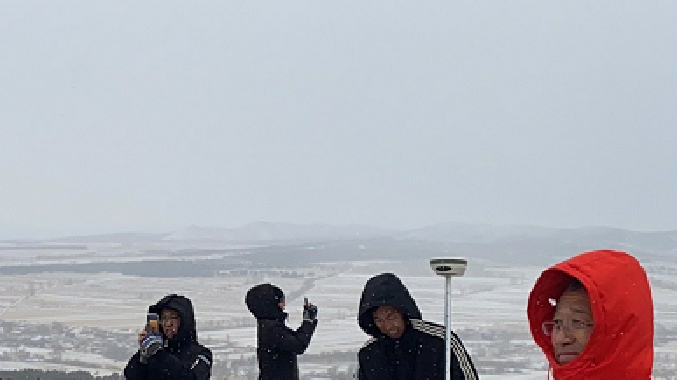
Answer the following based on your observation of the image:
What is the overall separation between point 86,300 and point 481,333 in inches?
1515

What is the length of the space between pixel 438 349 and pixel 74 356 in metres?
44.2

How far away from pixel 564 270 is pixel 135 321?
2349 inches

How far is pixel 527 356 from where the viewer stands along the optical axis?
48.4 m

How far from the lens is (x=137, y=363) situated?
16.7 feet

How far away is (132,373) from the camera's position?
5.05m

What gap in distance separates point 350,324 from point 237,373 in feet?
48.0

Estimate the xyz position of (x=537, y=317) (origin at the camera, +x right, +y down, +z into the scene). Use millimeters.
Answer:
(601, 408, 2670)

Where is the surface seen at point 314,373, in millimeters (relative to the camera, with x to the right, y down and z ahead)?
(-1333, 9803, 43127)

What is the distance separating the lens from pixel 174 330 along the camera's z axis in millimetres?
5196

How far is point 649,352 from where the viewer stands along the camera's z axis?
2.41 meters

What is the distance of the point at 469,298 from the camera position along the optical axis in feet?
182

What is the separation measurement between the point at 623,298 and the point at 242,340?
50239 mm

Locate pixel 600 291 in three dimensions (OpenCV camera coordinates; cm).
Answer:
(68, 28, 233)

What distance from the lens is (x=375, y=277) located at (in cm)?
444

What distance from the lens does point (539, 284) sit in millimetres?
2581

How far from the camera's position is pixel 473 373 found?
4172mm
